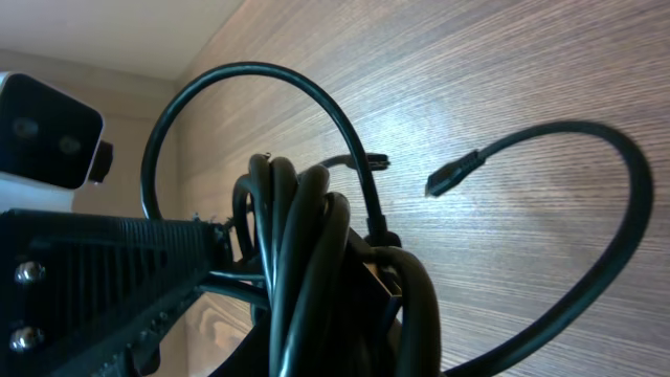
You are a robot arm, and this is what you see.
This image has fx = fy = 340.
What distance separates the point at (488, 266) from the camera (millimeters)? I'd estimate 271mm.
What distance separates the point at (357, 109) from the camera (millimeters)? I'd estimate 382mm.
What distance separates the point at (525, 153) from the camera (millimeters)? I'd estimate 249mm.
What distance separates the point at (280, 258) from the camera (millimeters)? I'd estimate 71mm.
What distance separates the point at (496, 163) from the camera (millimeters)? I'd estimate 265mm.
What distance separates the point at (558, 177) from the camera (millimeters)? I'd estimate 233mm.
